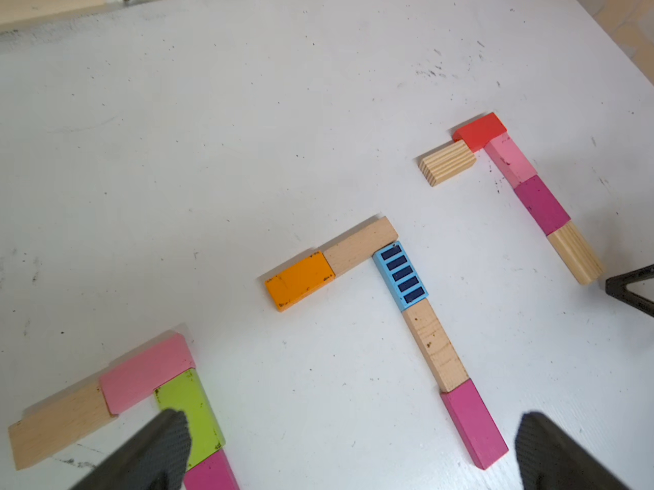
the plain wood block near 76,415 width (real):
3cm
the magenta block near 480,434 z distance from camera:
28cm
